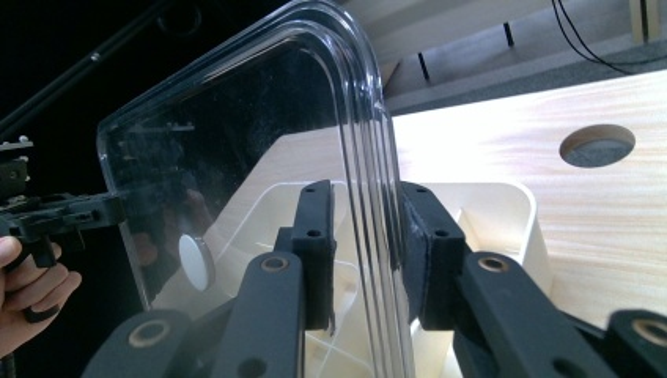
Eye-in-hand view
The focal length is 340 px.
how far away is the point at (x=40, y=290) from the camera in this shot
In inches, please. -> I'd estimate 11.6 in.
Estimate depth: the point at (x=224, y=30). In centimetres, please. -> Looks like 149.7 cm.
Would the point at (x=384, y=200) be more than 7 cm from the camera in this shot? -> Yes.
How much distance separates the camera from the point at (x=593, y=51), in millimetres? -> Roughly 1229 mm.
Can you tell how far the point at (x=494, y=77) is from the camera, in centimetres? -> 148.2 cm or so.
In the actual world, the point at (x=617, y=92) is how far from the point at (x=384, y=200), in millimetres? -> Close to 329 mm.
